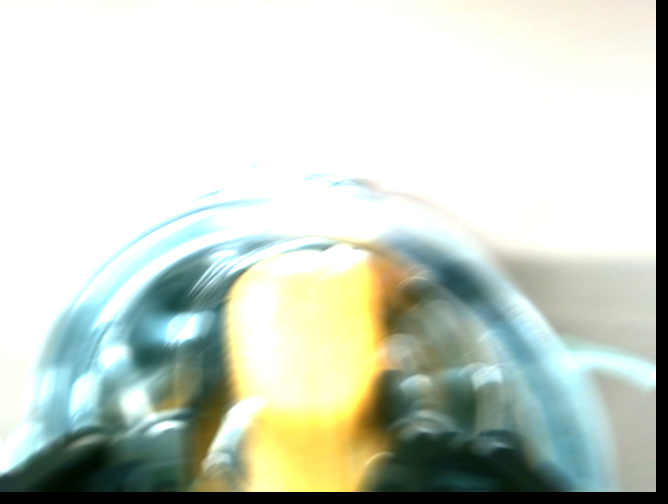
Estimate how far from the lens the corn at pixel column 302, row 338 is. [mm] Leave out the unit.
148
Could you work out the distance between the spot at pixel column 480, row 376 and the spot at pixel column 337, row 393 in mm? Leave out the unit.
67
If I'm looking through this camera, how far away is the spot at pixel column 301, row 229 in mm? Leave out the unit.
147
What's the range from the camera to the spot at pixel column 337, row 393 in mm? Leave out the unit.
145
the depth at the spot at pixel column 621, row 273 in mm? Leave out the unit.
238
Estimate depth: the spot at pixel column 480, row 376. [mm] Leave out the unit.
170
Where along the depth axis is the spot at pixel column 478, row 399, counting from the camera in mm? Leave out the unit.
173
